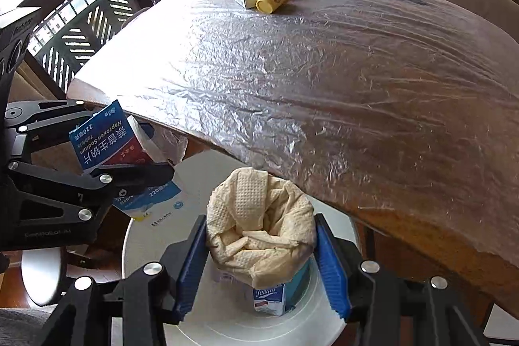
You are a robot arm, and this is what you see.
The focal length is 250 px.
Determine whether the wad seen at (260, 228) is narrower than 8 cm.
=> Yes.
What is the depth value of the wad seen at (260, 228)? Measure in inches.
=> 4.2 in.
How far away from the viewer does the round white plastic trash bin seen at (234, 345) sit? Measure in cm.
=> 23.8 cm.
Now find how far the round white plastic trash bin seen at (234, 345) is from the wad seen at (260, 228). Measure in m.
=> 0.234 m.
